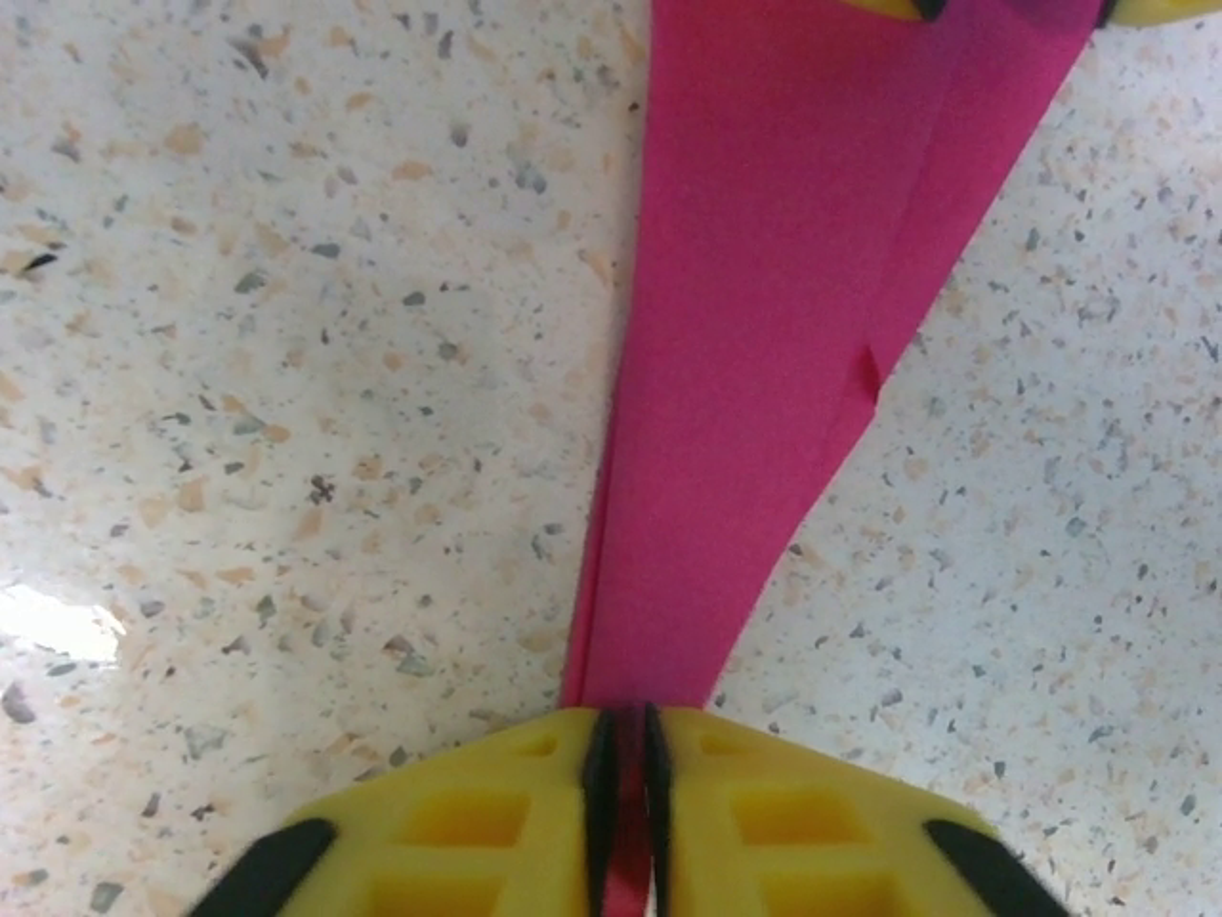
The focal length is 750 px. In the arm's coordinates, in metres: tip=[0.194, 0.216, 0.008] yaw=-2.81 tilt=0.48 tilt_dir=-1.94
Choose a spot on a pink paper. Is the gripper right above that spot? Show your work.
Pink paper: at (833, 144)
Where the gripper would land: (624, 743)
Offset right in the image ≈ 0.028 m
Offset up in the image ≈ 0.074 m
Image right, in the arm's axes = (cos(yaw), sin(yaw)) = (cos(-2.81), sin(-2.81)) = (-0.946, -0.326)
Image up, in the arm's axes = (-sin(yaw), cos(yaw)) = (0.326, -0.946)
Move = offset right · image right + offset up · image up = 0.028 · (-0.946, -0.326) + 0.074 · (0.326, -0.946) = (-0.002, -0.079) m
Target = tip + move = (0.194, 0.216) + (-0.002, -0.079) = (0.192, 0.137) m
Distance to move = √((-0.002)² + (-0.079)²) = 0.079 m
Lined up (within 0.02 m)? 0.079 ≥ 0.02, so no
